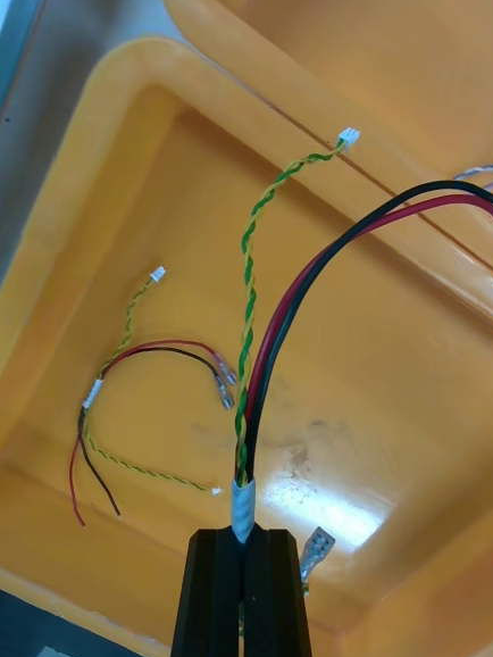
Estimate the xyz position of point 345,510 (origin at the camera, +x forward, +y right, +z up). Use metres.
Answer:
(0.309, 0.068, -0.125)

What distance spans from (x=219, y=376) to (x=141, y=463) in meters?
0.089

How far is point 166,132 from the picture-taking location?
0.217m

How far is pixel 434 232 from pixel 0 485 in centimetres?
30.8

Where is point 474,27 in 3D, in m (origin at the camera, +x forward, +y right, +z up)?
(0.192, 0.099, 0.131)

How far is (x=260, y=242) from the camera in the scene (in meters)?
0.237

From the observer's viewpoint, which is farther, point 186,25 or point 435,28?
point 435,28

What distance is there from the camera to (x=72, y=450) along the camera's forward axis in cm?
30.2

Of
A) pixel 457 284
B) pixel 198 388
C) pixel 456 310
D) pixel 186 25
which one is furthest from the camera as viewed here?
pixel 198 388

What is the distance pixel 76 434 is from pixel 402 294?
8.77 inches

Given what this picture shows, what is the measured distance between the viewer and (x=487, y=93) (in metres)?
0.202

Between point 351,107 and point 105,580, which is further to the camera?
point 105,580

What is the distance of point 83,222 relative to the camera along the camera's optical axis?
7.28 inches

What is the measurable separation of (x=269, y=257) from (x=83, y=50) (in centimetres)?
13.3

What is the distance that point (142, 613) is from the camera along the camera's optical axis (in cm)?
28.9

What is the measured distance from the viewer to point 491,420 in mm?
273

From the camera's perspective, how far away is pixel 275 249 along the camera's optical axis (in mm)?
238

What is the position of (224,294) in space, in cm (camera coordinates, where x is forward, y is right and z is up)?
(25.0, -1.2, 1.9)

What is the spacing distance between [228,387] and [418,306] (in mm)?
118

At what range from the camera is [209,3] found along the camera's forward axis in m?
0.142

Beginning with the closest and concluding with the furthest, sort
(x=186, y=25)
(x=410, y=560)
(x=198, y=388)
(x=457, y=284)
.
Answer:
1. (x=186, y=25)
2. (x=457, y=284)
3. (x=198, y=388)
4. (x=410, y=560)

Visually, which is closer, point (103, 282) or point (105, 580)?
point (103, 282)

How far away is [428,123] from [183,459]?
0.240 m
